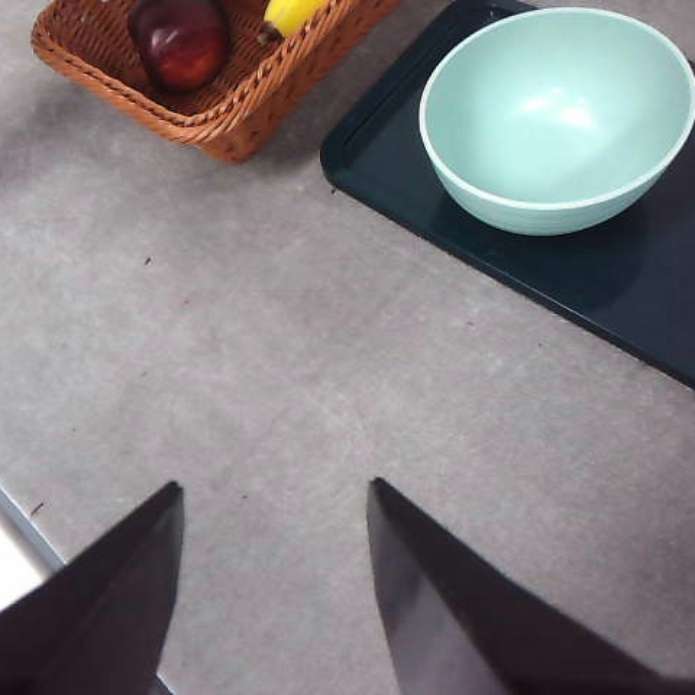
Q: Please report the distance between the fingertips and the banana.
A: 354 millimetres
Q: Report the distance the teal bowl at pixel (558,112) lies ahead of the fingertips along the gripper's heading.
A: 274 millimetres
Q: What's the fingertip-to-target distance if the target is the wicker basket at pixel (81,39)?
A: 423 millimetres
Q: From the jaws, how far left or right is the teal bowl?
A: right: 155 millimetres
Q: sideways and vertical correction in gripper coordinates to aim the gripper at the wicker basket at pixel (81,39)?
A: left: 130 millimetres / up: 105 millimetres
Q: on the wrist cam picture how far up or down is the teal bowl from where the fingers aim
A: up: 61 millimetres
